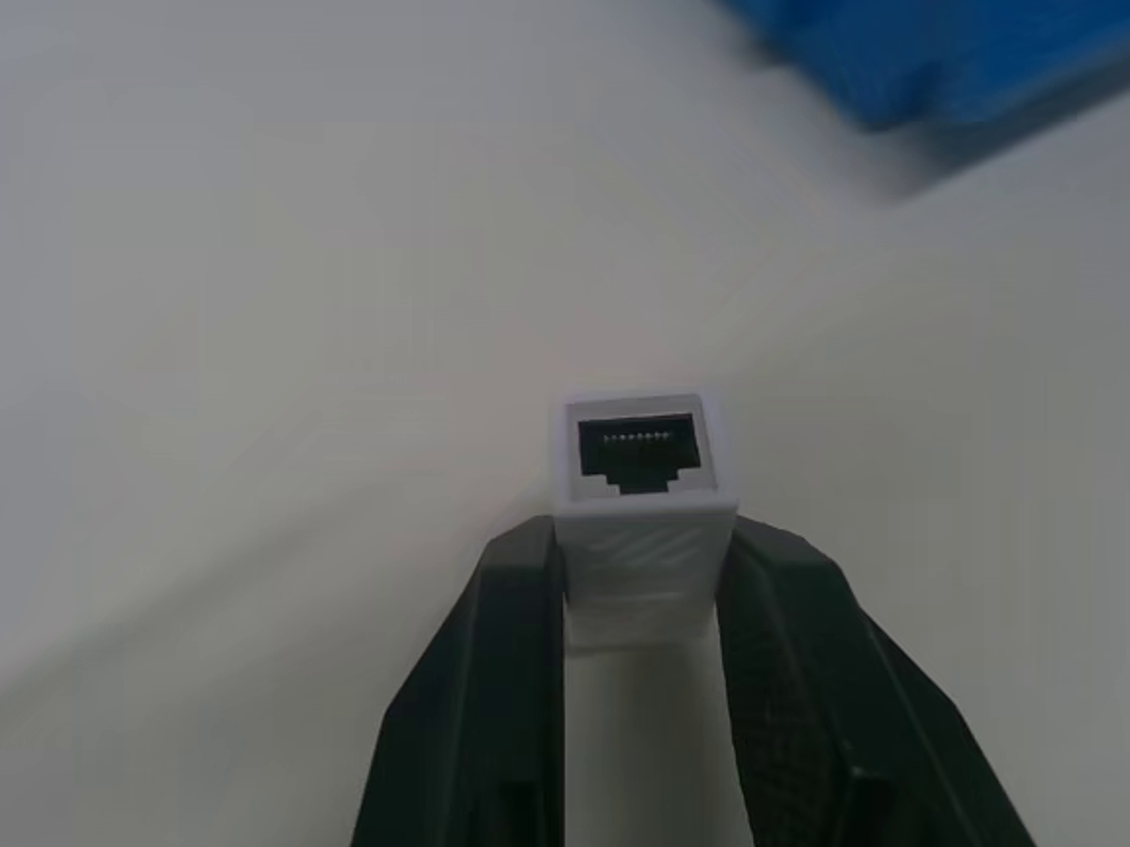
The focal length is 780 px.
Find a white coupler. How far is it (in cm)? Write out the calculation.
Pixel: (640, 504)
Opposite edges: (557, 524), (735, 510)
Apparent size = sqrt((735 - 557)**2 + (524 - 510)**2) = 179 px
Real size ~ 1.9 cm
Distance = focal length * real size / apparent size = 780 * 1.9 / 179 = 8.3 cm
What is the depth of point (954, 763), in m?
0.06
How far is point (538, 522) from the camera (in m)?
0.09
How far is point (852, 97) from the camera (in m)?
0.18
